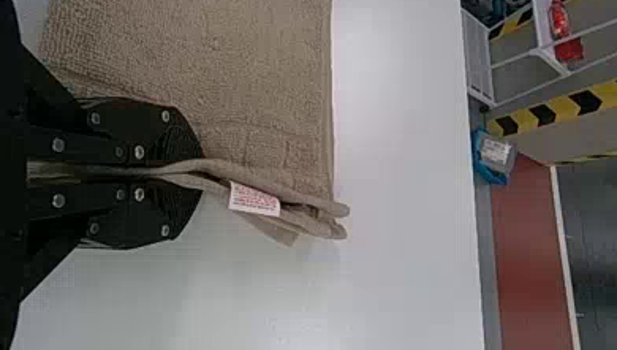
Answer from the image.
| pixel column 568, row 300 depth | 221.1 cm. |
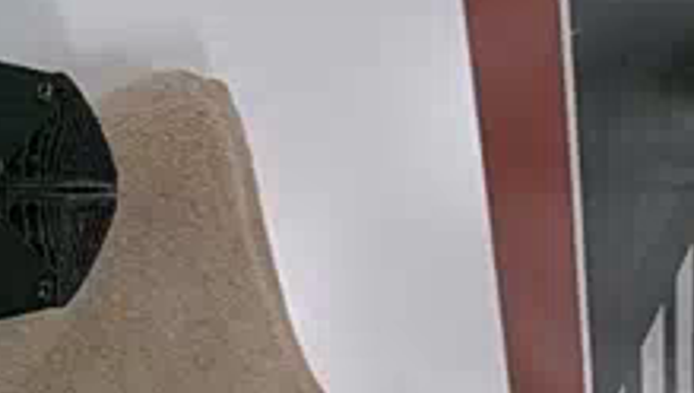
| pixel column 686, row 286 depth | 514.3 cm. |
